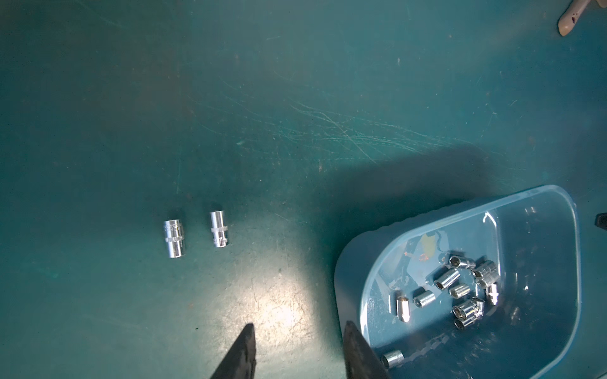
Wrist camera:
Give the lateral move that would center the gripper on the long chromed socket at x=174, y=228. -> 89 mm left.
What's the approach-axis offset to the long chromed socket at x=174, y=228 from the fingertips? -> 62 mm.
is the gripper right of the slim socket at x=450, y=277 -> No.
how far forward must the claw go to be level with the slim socket at x=450, y=277 -> 109 mm.
